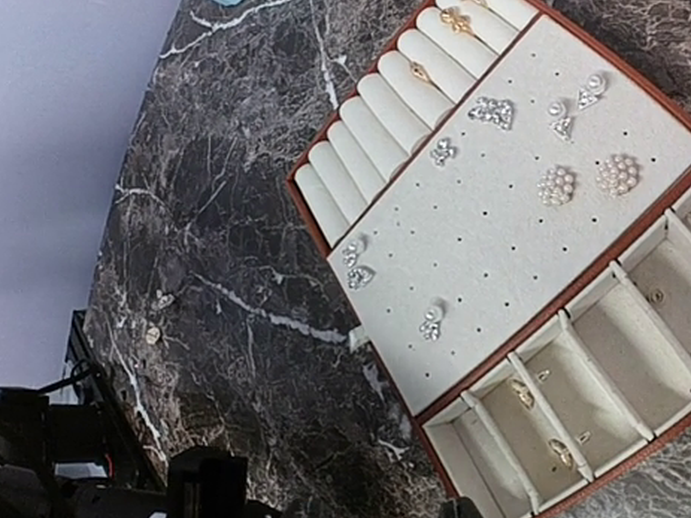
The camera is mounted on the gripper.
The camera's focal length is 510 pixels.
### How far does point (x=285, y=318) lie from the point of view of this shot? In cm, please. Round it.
30 cm

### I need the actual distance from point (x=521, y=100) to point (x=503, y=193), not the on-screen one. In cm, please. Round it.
4 cm

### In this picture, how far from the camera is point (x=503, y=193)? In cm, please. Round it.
18 cm

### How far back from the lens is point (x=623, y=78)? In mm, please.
154 mm

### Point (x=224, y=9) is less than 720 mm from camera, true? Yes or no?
yes

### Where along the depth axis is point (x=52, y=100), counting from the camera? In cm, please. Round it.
52 cm

